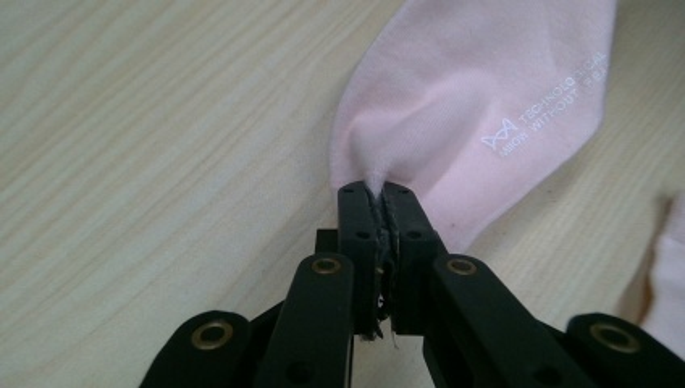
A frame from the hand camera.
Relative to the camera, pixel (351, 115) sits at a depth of 11.2 cm.
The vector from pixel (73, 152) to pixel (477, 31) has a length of 15.5 cm.
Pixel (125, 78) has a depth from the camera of 15.0 cm.
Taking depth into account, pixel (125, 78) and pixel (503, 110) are 15.2 cm apart.
